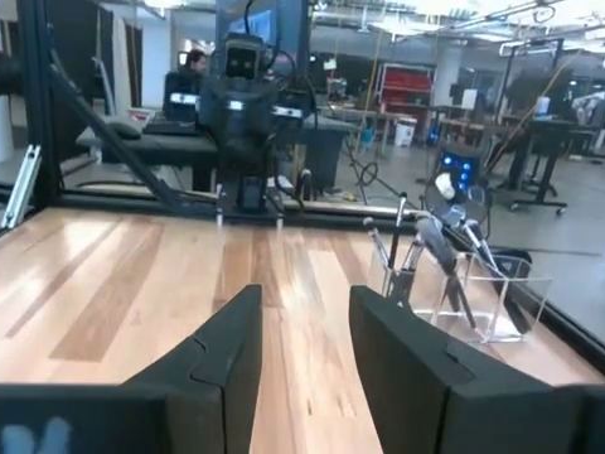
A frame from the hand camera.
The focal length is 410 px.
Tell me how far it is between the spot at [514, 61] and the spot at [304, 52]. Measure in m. 4.26 m
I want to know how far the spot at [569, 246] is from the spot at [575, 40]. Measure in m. 2.46 m
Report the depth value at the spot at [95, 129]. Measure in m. 0.65 m
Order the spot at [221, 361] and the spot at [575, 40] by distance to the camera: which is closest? the spot at [221, 361]
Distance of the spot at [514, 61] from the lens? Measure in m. 4.39 m
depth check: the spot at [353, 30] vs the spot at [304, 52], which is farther the spot at [353, 30]
